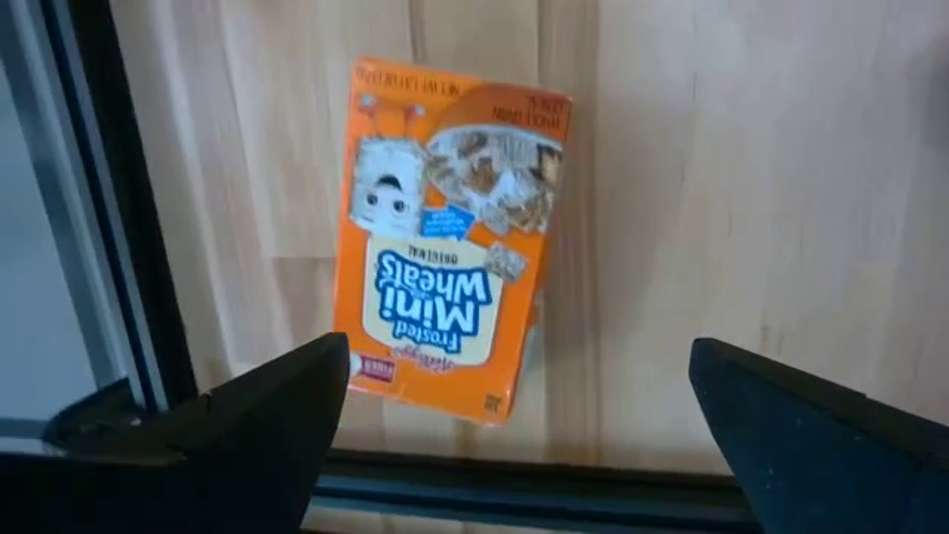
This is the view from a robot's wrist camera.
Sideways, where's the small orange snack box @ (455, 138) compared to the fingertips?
18 mm left

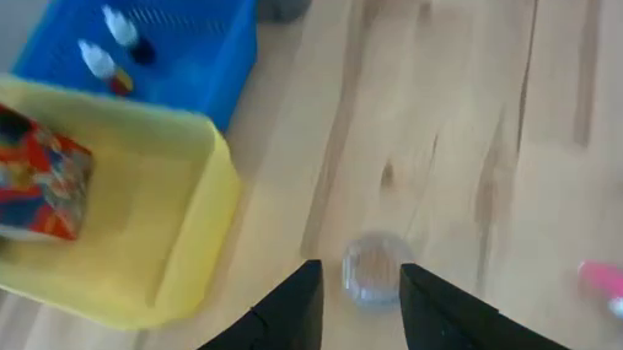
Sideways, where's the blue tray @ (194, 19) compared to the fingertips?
116 mm left

